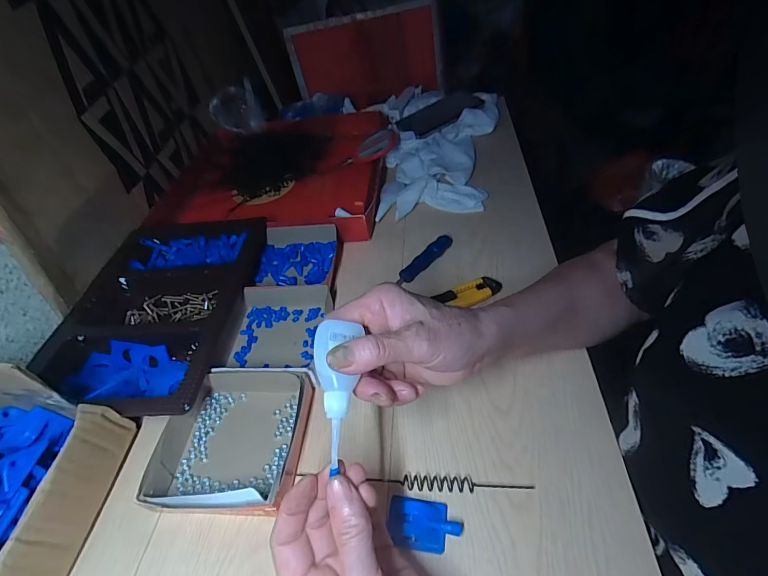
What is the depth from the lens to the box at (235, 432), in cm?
35.6
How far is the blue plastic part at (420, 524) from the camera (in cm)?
30.2
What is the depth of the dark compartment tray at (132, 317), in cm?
47.4
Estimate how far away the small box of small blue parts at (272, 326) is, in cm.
44.2
